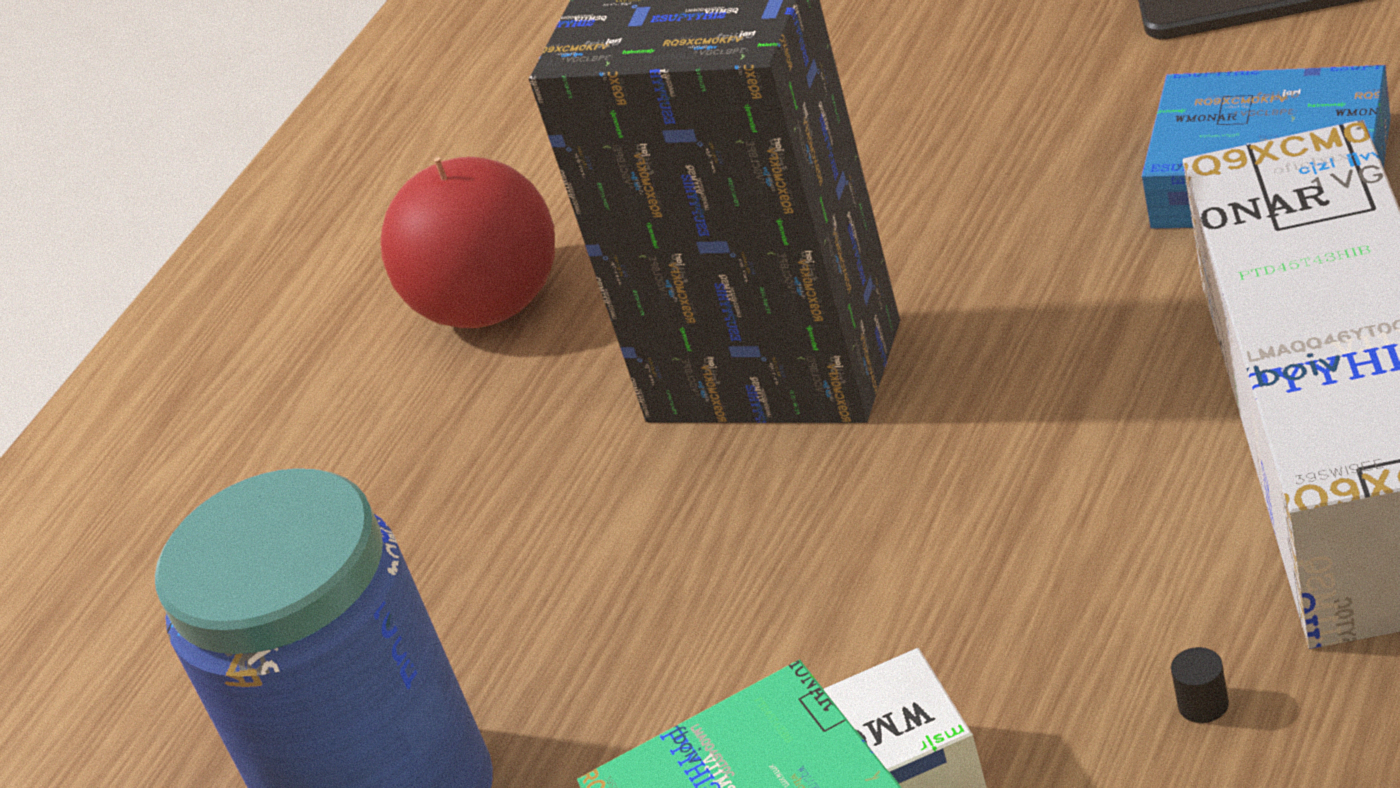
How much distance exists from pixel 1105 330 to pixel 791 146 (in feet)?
0.555

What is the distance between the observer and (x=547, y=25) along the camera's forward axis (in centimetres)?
132.3

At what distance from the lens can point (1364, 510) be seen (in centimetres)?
85.1

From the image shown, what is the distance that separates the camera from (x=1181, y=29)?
46.35 inches

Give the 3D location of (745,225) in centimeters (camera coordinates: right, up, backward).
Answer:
(1.7, 6.2, -98.1)

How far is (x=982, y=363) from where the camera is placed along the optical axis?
1.045 metres

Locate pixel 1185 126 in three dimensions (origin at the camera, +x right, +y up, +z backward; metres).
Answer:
(0.199, 0.109, -1.083)

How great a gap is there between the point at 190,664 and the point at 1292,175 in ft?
1.437

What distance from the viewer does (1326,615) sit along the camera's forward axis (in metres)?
0.881

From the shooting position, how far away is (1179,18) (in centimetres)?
117.8

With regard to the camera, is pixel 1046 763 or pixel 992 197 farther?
pixel 992 197

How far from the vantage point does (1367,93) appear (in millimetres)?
1070

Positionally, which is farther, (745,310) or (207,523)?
(745,310)

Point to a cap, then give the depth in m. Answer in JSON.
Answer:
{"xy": [1200, 685], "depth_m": 0.867}

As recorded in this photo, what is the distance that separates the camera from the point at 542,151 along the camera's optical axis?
1237mm

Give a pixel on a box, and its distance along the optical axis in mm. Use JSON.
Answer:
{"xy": [721, 206], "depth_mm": 978}

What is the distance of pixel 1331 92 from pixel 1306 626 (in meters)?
0.282

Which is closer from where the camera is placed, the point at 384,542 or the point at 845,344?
the point at 384,542

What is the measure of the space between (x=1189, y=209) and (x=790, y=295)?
18.3cm
